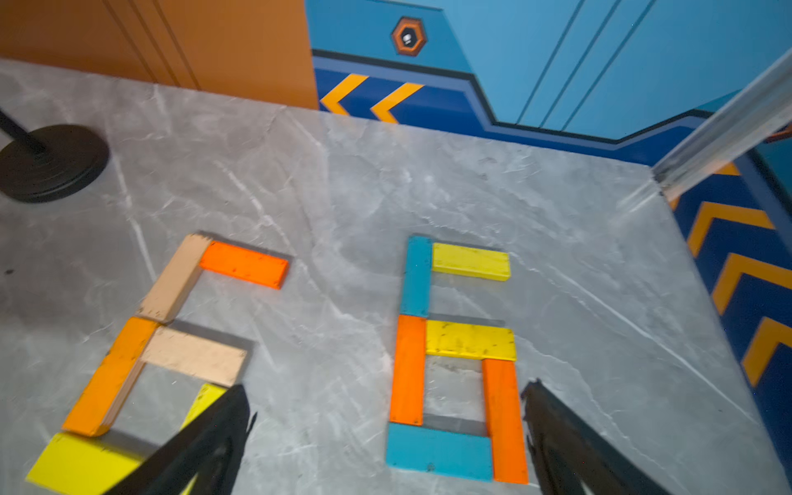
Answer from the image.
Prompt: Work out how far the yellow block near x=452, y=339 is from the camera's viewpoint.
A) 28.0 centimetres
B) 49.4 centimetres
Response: A

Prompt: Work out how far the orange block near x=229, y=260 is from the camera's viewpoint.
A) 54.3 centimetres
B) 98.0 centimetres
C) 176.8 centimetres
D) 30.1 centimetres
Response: D

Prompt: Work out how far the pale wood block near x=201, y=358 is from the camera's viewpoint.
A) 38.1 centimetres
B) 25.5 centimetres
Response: B

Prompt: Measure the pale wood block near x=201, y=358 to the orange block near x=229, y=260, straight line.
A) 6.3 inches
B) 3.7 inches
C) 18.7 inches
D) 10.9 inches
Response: B

